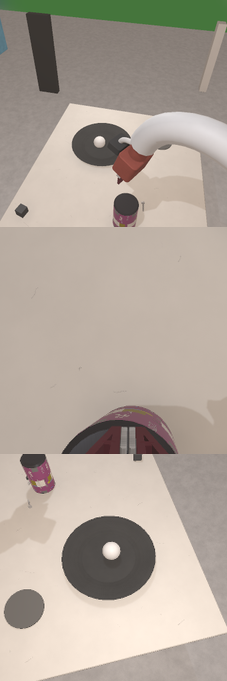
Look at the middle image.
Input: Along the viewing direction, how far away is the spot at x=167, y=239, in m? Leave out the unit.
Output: 0.297
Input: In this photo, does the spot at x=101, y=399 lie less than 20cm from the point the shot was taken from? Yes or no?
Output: no
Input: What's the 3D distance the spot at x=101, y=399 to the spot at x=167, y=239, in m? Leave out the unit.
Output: 0.166
